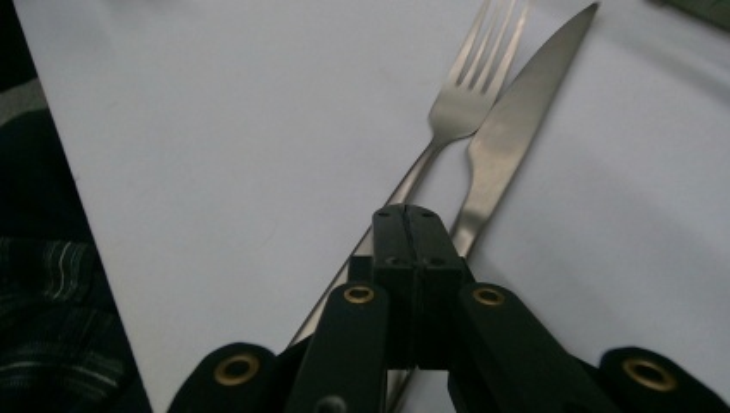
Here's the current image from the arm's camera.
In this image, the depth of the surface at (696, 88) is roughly 14.4 cm.
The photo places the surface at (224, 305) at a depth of 13.7 cm.
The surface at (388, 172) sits 15.0 cm from the camera.
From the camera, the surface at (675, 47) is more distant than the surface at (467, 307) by 9.0 cm.
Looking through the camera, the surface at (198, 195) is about 16.2 cm away.
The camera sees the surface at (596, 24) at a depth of 16.7 cm.
